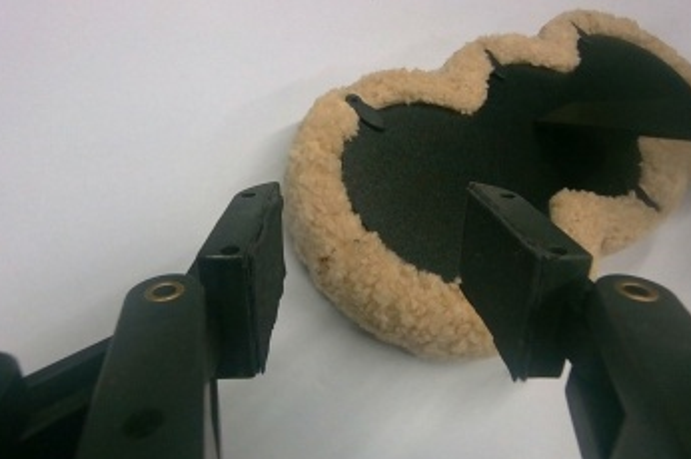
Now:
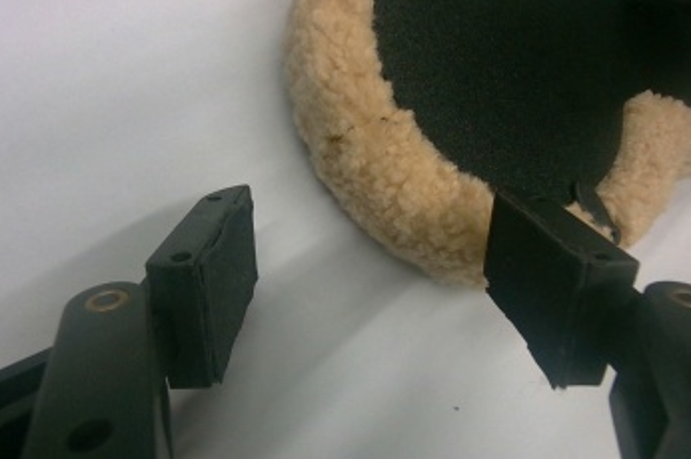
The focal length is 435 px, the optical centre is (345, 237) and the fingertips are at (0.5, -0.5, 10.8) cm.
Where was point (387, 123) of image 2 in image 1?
[359, 243]
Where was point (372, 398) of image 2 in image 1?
out of view
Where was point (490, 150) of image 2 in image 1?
[442, 251]
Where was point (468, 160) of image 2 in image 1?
[424, 261]
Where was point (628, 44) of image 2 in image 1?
[542, 157]
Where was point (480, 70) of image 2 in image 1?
[426, 195]
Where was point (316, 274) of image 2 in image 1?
[323, 362]
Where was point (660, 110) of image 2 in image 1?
[576, 202]
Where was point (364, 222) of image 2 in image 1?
[354, 317]
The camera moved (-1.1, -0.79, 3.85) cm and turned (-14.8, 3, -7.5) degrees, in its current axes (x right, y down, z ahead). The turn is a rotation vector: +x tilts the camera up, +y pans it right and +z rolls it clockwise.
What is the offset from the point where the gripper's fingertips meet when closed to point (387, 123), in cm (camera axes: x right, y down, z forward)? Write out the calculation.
Match in image 1: (359, 243)
Lens distortion: small
Without the rotation = (359, 243) rotated by (14.8, -3, 7.5) degrees = (343, 129)
Shift in x = 343 − 387 = -44 px
Pixels from centre = 343 − 345 = -2 px
Depth = (focal length × move right − pixels from centre × move ahead) / shift = (435 × (-1.1) − (-2) × 3.85) / (-44) = (-478.5 − (-7.7)) / (-44) = -470.8 / (-44) = 10.7 cm
Right of the camera = (x − centre x) × depth / focal length = (387 − 345) × 10.7 / 435 = 1.0 cm
Down from the camera = (y − centre y) × depth / focal length = (123 − 237) × 10.7 / 435 = -2.8 cm
From the fingertips = (right, down, depth) − fingertips = (1.0, -2.8, 10.7) − (0.5, -0.5, 10.8) = (0.5, -2.3, -0.1) cm
Between the fingers? no
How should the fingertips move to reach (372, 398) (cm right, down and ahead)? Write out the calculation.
Match in image 1: out of view, so can't triangulate
Depth ≈ 11.5 cm
Right of the camera = (x − centre x) × depth / focal length = (372 − 345) × 11.5 / 435 = 0.7 cm
Down from the camera = (y − centre y) × depth / focal length = (398 − 237) × 11.5 / 435 = 4.3 cm
From the fingertips = (right, down, depth) − fingertips = (0.7, 4.3, 11.5) − (0.5, -0.5, 10.8) = (0.2, 4.8, 0.7) cm
Between the fingers? no
